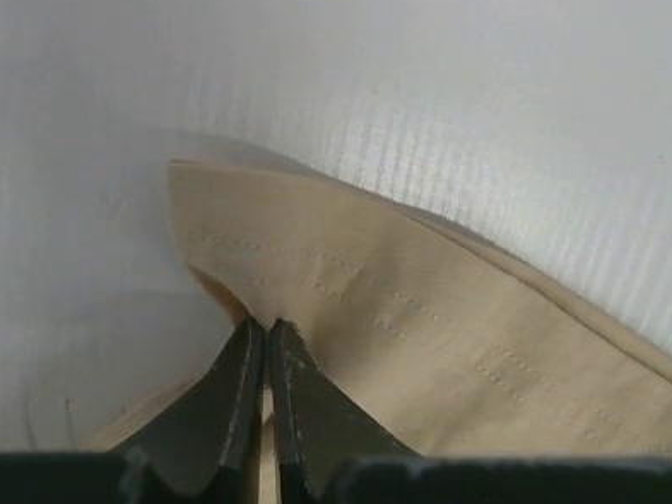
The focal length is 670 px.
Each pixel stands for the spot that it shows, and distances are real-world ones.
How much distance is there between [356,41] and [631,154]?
0.228 feet

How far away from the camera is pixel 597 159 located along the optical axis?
159 millimetres

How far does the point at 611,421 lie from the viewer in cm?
17.6

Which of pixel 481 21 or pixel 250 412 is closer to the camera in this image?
pixel 250 412

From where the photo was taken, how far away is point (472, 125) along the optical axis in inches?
5.94

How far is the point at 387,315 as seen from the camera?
0.16 meters

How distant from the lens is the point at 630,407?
0.578ft

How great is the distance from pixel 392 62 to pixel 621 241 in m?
0.07

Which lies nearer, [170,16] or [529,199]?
[170,16]

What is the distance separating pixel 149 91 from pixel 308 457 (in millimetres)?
90

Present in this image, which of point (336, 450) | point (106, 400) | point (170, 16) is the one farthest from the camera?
point (106, 400)

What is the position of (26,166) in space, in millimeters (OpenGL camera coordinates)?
(-66, 18, -135)

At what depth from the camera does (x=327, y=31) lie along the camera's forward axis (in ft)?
0.46

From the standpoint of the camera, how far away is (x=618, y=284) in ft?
0.56

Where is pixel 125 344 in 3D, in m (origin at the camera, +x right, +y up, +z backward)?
(-0.049, -0.022, -0.151)

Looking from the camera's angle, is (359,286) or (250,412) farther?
(359,286)

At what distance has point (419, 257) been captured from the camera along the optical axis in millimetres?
154

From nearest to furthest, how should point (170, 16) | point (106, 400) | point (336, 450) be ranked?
point (336, 450)
point (170, 16)
point (106, 400)

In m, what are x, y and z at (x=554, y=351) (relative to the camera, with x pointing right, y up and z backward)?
(0.052, -0.024, -0.168)

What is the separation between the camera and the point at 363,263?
153 mm

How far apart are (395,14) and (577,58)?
0.04m

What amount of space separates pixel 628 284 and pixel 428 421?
60 mm

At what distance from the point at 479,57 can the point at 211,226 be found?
6.8 cm
